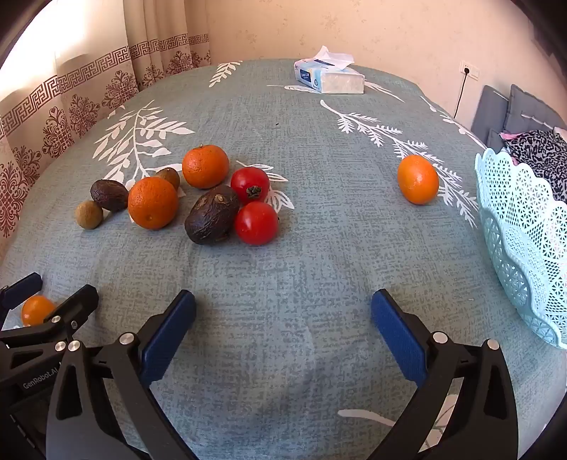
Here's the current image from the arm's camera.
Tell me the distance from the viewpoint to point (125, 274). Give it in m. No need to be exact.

approximately 0.12 m

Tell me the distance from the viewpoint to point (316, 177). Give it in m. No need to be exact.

approximately 0.18 m

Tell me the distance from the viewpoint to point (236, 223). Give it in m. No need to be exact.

approximately 0.13 m

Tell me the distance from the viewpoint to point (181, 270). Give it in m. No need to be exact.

approximately 0.12 m

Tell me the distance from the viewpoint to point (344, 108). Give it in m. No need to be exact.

approximately 0.27 m

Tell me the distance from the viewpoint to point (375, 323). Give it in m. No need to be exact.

approximately 0.10 m

